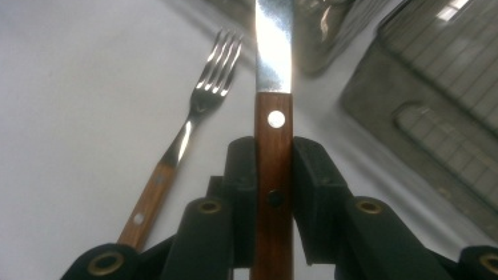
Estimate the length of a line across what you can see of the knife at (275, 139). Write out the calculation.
Actual span ≈ 1.0 cm
Opposite edges: (256, 139), (291, 140)
Apparent span = √((291 - 256)² + (140 - 139)²) = 35 px
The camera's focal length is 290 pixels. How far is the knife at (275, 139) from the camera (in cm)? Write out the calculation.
Depth = focal length · actual span / apparent span = 290 · 1.0 / 35 = 8.3 cm
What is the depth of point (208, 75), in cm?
21.9
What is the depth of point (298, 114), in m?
0.207
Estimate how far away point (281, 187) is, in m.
0.084
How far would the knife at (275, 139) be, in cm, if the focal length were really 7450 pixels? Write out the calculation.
Depth = focal length · actual span / apparent span = 7450 · 1.0 / 35 = 212.9 cm
